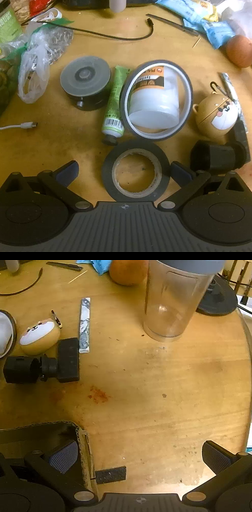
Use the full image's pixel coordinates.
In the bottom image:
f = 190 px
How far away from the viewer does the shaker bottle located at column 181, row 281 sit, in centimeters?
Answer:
18.3
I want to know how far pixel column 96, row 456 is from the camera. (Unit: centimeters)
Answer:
24.2
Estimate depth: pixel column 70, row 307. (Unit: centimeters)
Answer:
33.2
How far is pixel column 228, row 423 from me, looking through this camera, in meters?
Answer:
0.260
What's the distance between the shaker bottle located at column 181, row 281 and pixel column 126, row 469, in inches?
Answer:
9.5
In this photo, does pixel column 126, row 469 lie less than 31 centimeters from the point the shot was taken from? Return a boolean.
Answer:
True
